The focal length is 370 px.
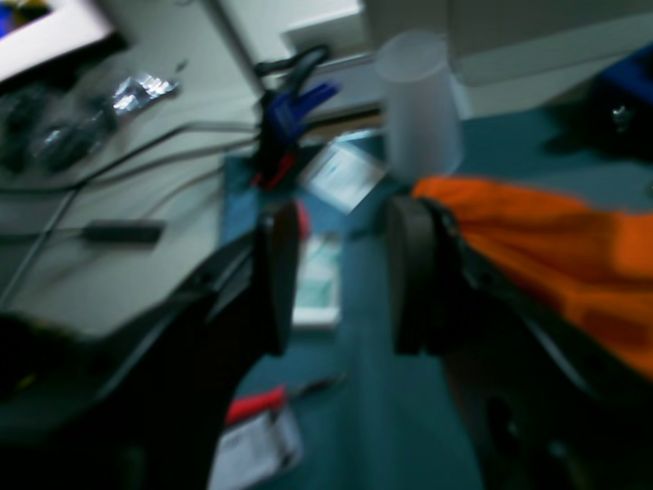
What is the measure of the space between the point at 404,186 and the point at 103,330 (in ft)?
1.22

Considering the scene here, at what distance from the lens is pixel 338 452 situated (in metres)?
0.30

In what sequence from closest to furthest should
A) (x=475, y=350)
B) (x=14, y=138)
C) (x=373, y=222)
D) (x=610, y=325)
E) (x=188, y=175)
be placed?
(x=475, y=350) < (x=610, y=325) < (x=373, y=222) < (x=188, y=175) < (x=14, y=138)

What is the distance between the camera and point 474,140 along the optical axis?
1.289 ft

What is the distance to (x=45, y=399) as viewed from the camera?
0.183 feet

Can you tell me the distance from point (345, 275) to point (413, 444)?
6.30 inches

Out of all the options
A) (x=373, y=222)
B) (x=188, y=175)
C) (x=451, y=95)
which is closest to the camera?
(x=451, y=95)

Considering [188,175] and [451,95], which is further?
[188,175]

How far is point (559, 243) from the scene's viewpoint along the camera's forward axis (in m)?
0.29

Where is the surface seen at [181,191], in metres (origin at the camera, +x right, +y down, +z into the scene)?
(-0.187, -0.069, 0.497)

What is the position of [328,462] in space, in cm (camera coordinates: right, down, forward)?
(0.3, 17.6, 29.7)

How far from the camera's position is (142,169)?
54.4 cm

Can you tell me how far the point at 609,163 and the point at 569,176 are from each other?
0.123 ft

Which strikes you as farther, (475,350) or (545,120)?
(545,120)

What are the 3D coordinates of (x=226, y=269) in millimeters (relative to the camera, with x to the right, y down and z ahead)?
(-23, 6, 89)

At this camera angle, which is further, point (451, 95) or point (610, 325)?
point (451, 95)

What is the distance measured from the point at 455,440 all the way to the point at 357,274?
166 millimetres

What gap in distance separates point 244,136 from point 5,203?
0.39 meters

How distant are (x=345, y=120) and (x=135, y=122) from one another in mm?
354

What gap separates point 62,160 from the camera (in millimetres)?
588

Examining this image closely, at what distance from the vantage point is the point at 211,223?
17.96 inches

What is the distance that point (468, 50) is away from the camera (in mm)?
453

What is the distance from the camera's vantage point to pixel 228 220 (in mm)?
444
